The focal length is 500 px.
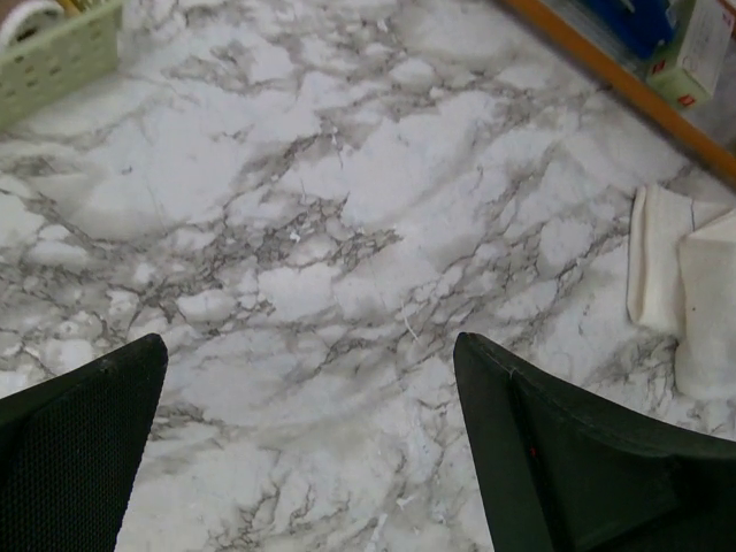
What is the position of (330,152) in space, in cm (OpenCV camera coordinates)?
(-3.1, -9.9, 39.8)

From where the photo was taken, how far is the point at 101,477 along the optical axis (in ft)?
0.335

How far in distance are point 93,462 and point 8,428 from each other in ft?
0.093

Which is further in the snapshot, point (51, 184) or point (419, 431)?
point (419, 431)

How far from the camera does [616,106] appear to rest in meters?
0.534

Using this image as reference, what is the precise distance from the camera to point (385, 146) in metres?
0.419

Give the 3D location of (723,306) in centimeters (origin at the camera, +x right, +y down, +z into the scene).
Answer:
(32.5, 2.8, 47.6)

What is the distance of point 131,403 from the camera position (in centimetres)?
11.8

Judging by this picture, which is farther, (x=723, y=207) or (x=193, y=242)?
(x=723, y=207)

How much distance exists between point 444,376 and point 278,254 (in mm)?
169

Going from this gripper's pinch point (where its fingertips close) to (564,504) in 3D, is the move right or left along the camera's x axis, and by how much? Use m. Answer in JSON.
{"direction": "right", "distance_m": 0.050}

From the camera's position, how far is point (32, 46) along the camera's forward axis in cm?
24.6

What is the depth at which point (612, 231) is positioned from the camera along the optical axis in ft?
1.677

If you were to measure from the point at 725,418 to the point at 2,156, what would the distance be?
696 millimetres

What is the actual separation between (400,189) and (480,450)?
1.027ft

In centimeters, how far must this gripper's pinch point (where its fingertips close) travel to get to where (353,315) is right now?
24.3

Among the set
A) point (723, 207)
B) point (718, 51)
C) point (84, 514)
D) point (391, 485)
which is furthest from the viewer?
point (723, 207)

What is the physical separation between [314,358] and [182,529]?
14.6cm

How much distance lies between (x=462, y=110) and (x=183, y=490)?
1.256 ft

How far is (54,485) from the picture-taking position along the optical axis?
0.084m

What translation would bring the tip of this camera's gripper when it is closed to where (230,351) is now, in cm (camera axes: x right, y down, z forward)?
(-8.1, 3.3, 20.1)

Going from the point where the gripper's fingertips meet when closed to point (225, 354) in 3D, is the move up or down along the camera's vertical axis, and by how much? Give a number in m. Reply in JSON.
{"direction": "down", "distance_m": 0.036}

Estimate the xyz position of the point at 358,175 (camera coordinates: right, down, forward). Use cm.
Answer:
(-0.9, -8.1, 40.5)

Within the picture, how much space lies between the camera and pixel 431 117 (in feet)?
1.446

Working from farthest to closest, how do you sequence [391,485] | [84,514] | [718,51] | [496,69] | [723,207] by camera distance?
1. [723,207]
2. [718,51]
3. [496,69]
4. [391,485]
5. [84,514]

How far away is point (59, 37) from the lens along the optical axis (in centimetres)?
25.5
